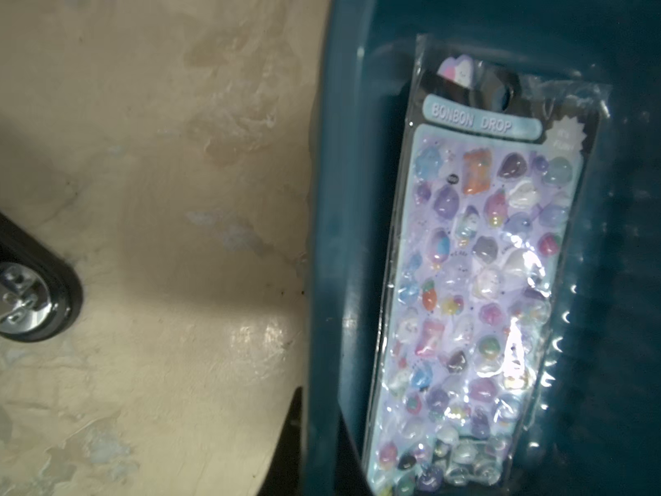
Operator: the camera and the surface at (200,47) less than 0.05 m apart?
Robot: No
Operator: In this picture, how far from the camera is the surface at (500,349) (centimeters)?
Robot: Approximately 13.4 cm
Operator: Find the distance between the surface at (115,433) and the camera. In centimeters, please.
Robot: Approximately 13.6 cm
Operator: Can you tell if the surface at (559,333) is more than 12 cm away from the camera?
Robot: Yes
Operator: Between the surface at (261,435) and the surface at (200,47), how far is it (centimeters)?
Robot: Approximately 17.8 cm
